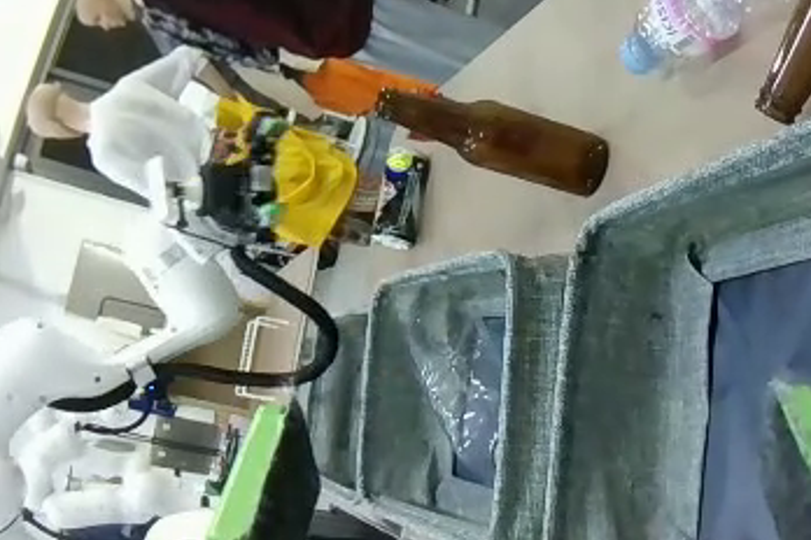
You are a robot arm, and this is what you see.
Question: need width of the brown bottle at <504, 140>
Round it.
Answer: Approx. 5 centimeters

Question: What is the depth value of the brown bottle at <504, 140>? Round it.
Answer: Approx. 66 centimeters

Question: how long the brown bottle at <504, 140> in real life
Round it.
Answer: Approx. 19 centimeters

